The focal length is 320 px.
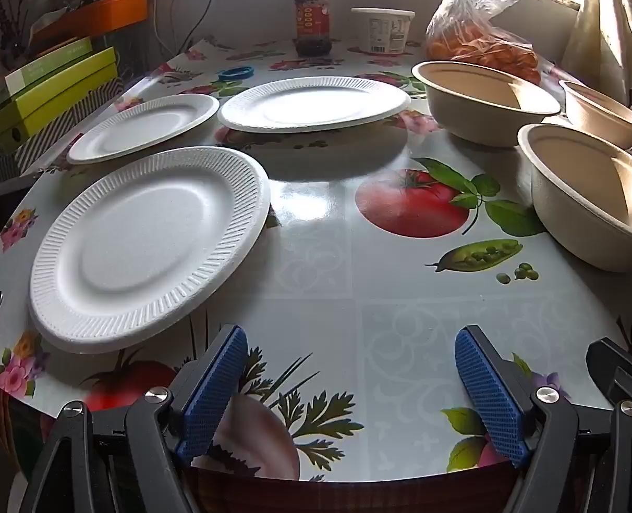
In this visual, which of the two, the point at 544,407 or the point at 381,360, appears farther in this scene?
the point at 381,360

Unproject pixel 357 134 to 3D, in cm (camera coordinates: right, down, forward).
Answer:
(3.3, -10.0, 24.7)

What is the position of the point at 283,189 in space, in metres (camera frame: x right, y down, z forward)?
(-0.021, -0.042, 0.199)

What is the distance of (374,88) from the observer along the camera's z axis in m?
0.296

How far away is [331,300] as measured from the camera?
13.9 cm

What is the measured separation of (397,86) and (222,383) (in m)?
0.374

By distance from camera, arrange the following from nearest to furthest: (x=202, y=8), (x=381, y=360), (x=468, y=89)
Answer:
(x=381, y=360)
(x=468, y=89)
(x=202, y=8)

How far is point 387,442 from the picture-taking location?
93 mm

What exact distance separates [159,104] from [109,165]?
0.424 ft

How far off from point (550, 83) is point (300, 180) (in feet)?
1.725

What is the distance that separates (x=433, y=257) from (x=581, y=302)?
0.085m

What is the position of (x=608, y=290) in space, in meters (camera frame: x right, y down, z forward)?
(0.161, 0.021, 0.121)

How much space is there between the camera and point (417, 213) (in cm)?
17.4

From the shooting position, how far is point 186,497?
0.045m

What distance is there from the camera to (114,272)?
159 millimetres

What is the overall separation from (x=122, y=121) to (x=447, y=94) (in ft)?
1.184

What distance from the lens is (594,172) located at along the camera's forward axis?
161mm

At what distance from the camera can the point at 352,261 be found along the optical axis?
153 mm

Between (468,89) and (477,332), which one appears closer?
(477,332)

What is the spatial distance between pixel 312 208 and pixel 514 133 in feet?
0.521

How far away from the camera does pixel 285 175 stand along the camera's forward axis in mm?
209

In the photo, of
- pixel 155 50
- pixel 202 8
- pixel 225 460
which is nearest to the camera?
pixel 225 460

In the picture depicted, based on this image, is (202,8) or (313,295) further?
(202,8)
